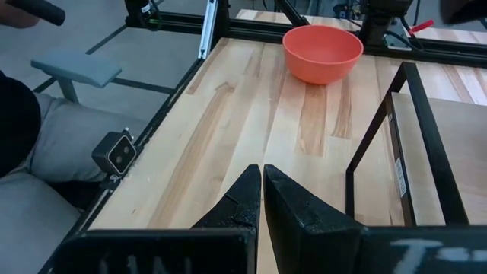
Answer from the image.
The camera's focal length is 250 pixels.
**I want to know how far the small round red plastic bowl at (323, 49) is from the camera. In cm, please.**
About 52.8 cm

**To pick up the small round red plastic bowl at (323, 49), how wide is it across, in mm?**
About 141 mm

